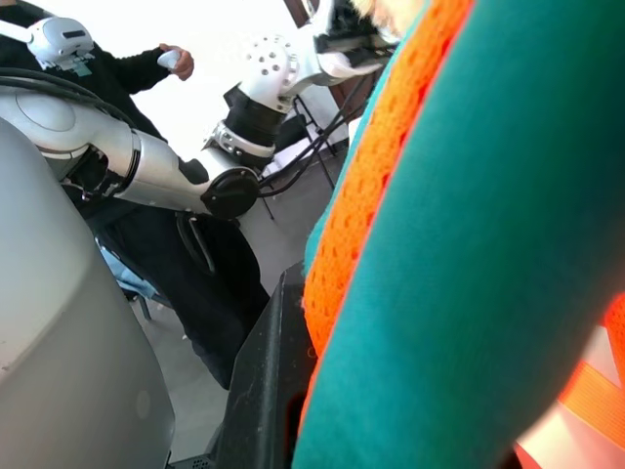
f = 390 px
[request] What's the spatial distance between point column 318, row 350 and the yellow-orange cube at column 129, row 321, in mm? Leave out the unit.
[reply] not in frame
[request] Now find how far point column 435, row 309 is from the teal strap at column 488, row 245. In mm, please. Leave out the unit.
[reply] 11
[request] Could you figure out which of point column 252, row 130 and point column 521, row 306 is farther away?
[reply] point column 252, row 130
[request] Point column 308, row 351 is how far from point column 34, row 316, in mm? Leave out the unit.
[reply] 192
